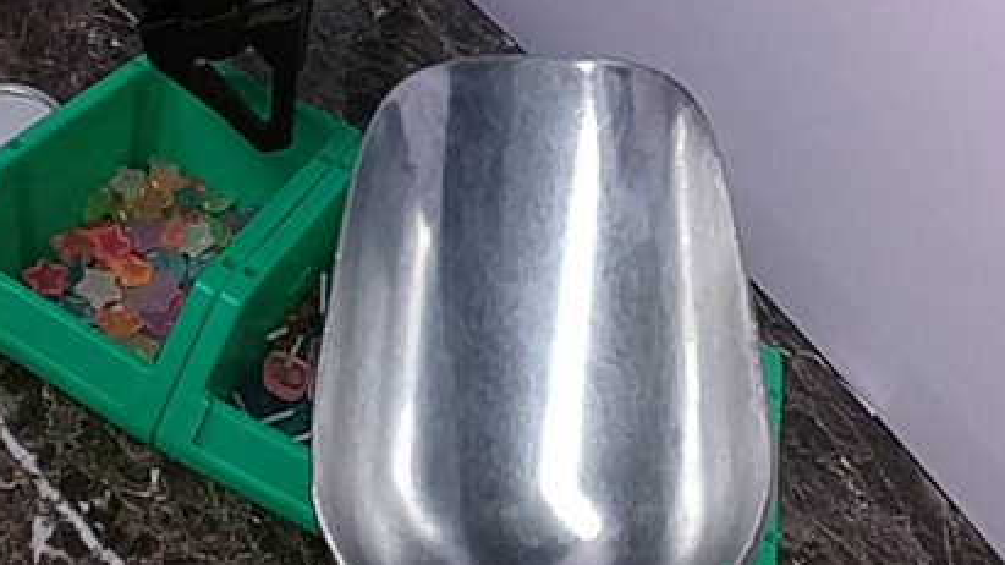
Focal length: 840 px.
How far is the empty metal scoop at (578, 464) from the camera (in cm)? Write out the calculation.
Actual size ~ 5.6 cm
Edge pixels: (311, 464), (776, 464)
Size in pixels = 776 - 311 = 465 px
Depth = focal length * actual size / size in pixels = 840 * 5.6 / 465 = 10.1 cm
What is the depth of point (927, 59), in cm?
51.4
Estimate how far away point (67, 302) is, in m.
0.336
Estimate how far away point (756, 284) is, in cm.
64.4
